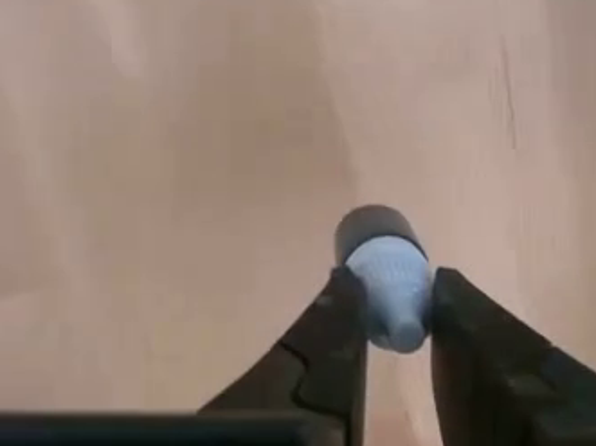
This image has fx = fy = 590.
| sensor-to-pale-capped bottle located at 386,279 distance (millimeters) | 100 |
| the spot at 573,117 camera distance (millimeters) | 174 |
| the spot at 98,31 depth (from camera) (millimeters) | 161 |
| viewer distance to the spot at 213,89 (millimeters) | 167 |
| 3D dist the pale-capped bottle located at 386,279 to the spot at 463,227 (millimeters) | 90 |
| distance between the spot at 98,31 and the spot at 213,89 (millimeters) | 34 |
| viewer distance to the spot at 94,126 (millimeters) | 168 |
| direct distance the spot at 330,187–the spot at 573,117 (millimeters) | 78 |
